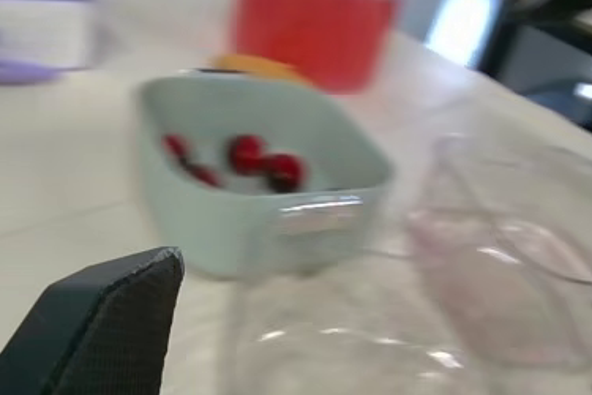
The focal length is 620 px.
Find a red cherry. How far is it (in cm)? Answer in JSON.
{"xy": [283, 169], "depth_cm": 43.4}
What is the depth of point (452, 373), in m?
0.350
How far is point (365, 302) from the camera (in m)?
0.375
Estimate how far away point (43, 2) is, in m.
0.467
